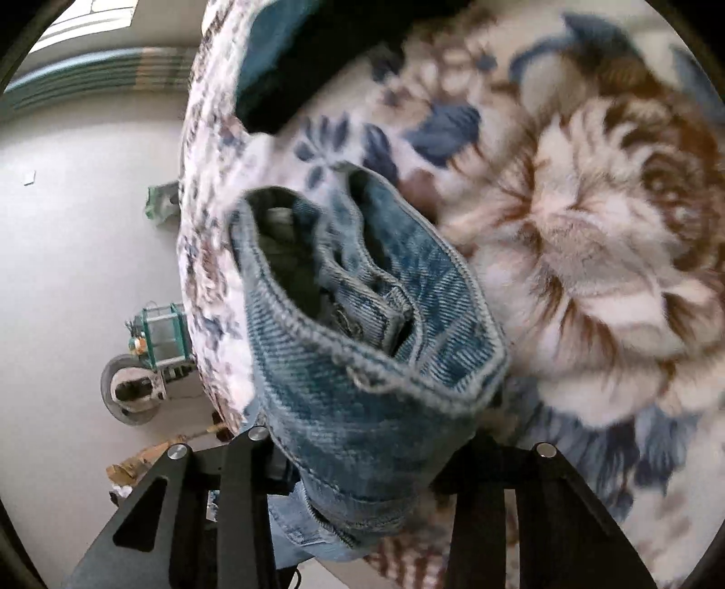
Report the depth value at the spot at pixel (x=515, y=358). In inches, please. Round it. 4
Report the depth value at the spot at pixel (x=502, y=182). In inches, please. Round it. 4
Report the depth value at the spot at pixel (x=175, y=173). In inches, please. Round it. 64
Report the depth value at the spot at pixel (x=464, y=105). In inches, please. Round it. 4
Report the depth value at the spot at pixel (x=305, y=98). In inches, please. Round it. 8
Report the depth value at the spot at pixel (x=130, y=219). In inches, please. Round it. 55
Is the spot at pixel (x=320, y=484) at less than 1.4in from the camera? Reply YES or NO. NO
